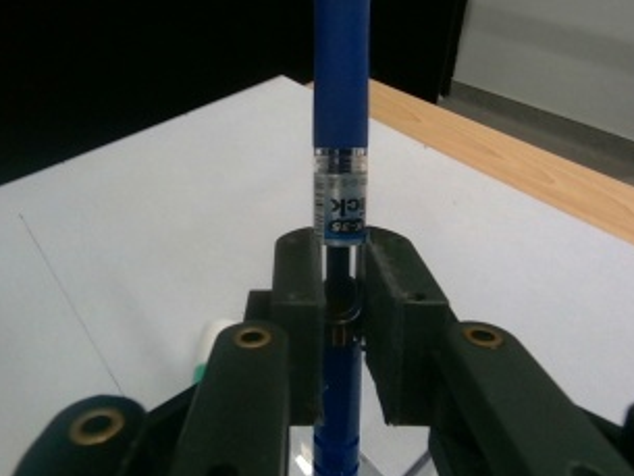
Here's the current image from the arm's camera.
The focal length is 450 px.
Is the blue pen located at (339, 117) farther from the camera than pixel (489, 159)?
no
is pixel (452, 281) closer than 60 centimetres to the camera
yes
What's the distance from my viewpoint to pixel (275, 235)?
31.5 centimetres
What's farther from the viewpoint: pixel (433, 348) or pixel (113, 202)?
pixel (113, 202)
